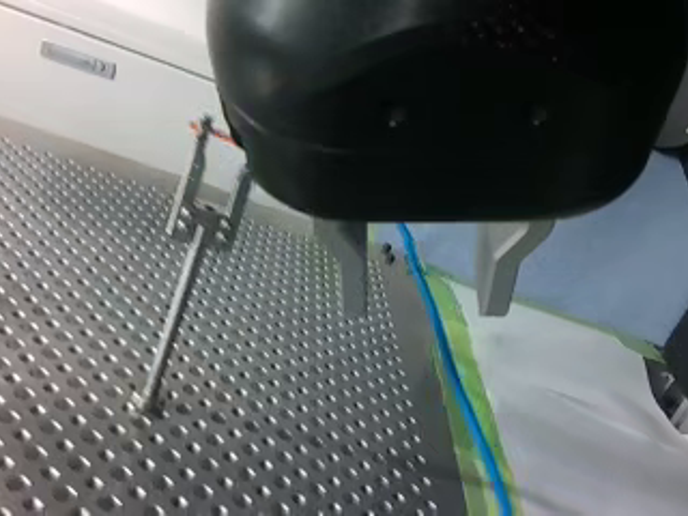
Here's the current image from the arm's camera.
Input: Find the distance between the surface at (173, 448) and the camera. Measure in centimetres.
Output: 34.6 centimetres, roughly.
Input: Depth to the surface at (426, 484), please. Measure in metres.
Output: About 0.392 metres.
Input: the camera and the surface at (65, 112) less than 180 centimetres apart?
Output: Yes
